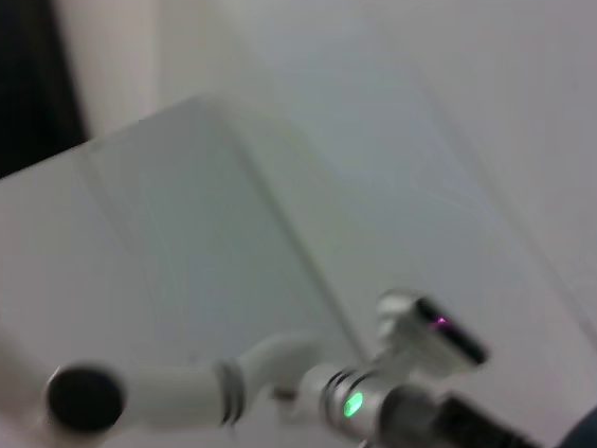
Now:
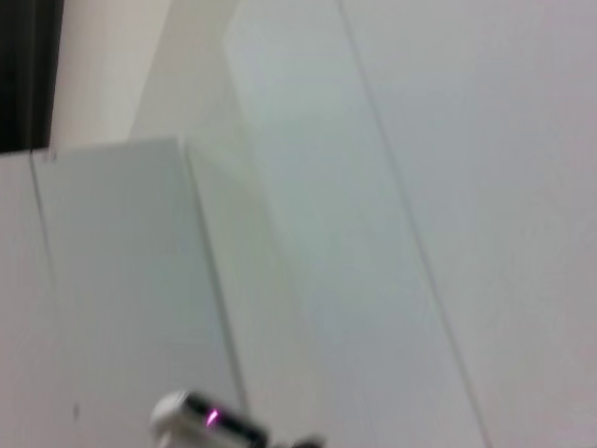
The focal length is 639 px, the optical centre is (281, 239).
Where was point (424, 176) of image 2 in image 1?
[446, 102]
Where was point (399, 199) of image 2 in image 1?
[427, 128]
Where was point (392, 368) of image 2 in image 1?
[461, 283]
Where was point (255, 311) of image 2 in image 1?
[322, 254]
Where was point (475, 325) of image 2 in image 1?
[529, 231]
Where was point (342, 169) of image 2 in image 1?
[366, 110]
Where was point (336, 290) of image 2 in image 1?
[391, 222]
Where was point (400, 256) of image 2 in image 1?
[442, 181]
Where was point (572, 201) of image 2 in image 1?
[592, 100]
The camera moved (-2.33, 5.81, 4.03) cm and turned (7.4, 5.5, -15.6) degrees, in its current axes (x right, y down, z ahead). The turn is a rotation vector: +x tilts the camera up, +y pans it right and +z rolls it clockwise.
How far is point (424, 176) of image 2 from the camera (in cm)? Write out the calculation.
Same point in image 1: (446, 102)
Lens distortion: small
Without the rotation = (446, 102) rotated by (-7.4, -5.5, 15.6) degrees = (399, 227)
Shift in y = 227 - 176 = 51 px
Pixels from centre = 227 - 239 = -12 px
Depth = (focal length × move down - pixels from centre × move ahead) / shift = (639 × 5.81 - (-12) × 4.03) / 51 = (3712.59 - (-48.36)) / 51 = 3760.95 / 51 = 73.7 cm
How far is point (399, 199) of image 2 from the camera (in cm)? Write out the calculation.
Same point in image 1: (427, 128)
Lens distortion: small
Without the rotation = (427, 128) rotated by (-7.4, -5.5, 15.6) degrees = (376, 246)
Shift in y = 246 - 199 = 47 px
Pixels from centre = 246 - 239 = 7 px
Depth = (focal length × move down - pixels from centre × move ahead) / shift = (639 × 5.81 - 7 × 4.03) / 47 = (3712.59 - 28.21) / 47 = 3684.38 / 47 = 78.4 cm
